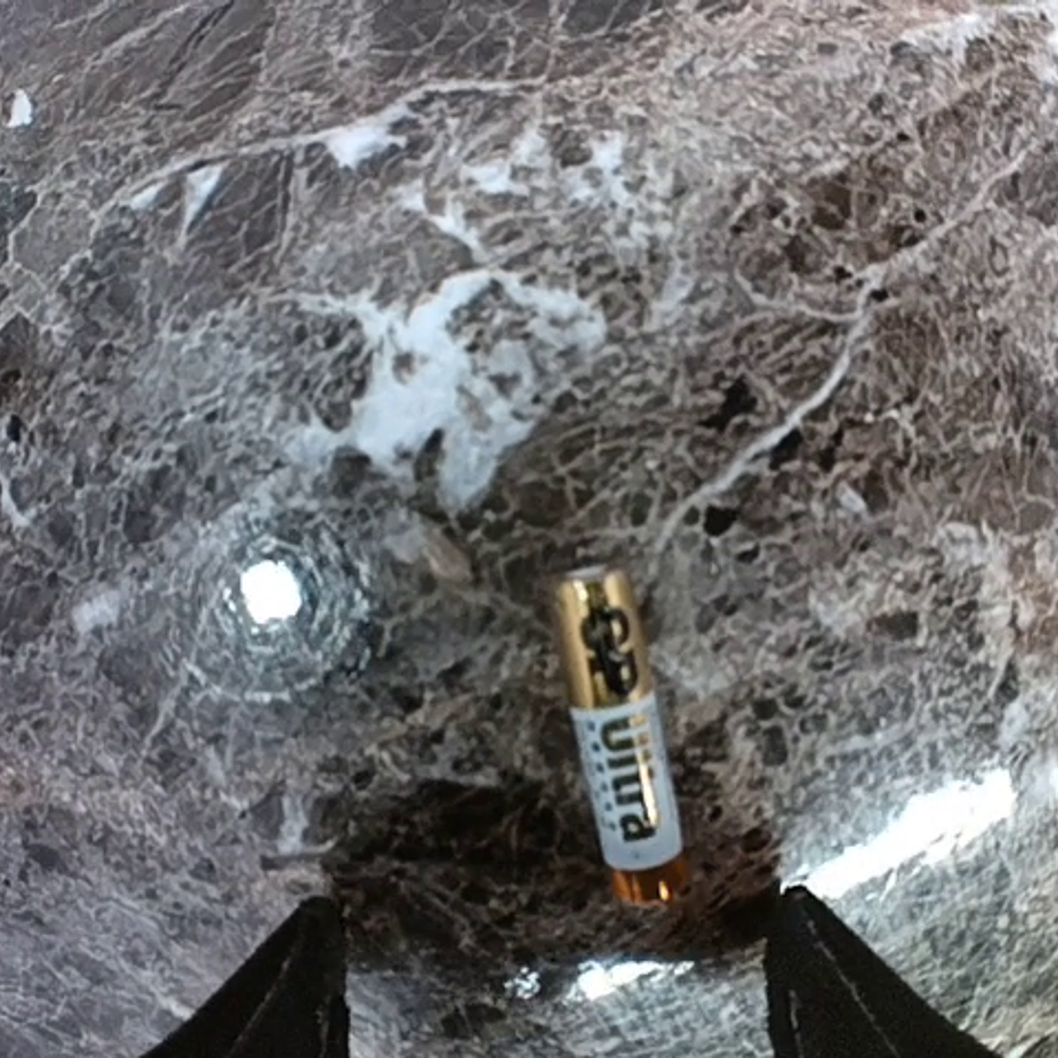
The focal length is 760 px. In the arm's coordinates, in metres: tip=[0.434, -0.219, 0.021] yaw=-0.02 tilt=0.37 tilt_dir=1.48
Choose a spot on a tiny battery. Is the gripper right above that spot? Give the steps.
Tiny battery: pixel (616, 715)
Where the gripper would land: (558, 918)
Gap right in the image ~ 0.006 m
Gap up in the image ~ 0.034 m
Image right, in the arm's axes = (cos(yaw), sin(yaw)) = (cos(-0.02), sin(-0.02)) = (1.000, -0.020)
Image up, in the arm's axes = (-sin(yaw), cos(yaw)) = (0.020, 1.000)
Move = gap right * image right + gap up * image up = 0.006 * (1.000, -0.020) + 0.034 * (0.020, 1.000) = (0.007, 0.034) m
New position = tip + move = (0.434, -0.219) + (0.007, 0.034) = (0.441, -0.185) m
Distance to move = sqrt(0.007**2 + 0.034**2) = 0.035 m
Lined up (within 0.02 m)? 0.035 >= 0.02, so no
